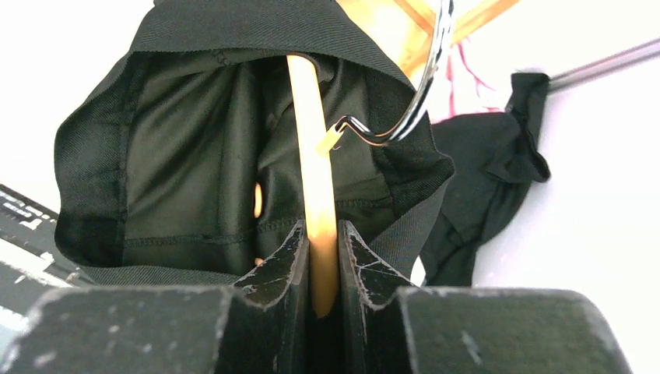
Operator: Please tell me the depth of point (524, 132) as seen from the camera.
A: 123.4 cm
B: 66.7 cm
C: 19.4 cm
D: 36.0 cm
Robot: B
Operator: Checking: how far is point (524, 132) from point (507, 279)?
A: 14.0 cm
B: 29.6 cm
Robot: B
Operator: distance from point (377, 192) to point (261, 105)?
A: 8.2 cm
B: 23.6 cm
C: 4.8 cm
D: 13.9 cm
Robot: A
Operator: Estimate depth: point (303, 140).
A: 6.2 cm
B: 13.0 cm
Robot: B
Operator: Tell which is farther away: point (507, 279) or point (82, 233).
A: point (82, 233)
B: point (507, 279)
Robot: B
